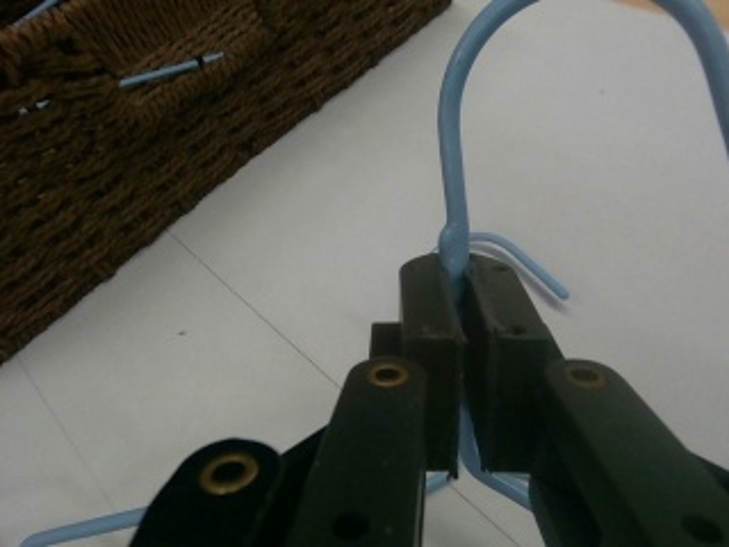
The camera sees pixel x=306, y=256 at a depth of 248 mm.
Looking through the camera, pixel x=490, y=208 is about 239 mm away.
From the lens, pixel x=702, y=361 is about 179 mm away.
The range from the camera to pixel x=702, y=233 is 207 mm.
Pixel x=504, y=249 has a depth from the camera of 221 mm.
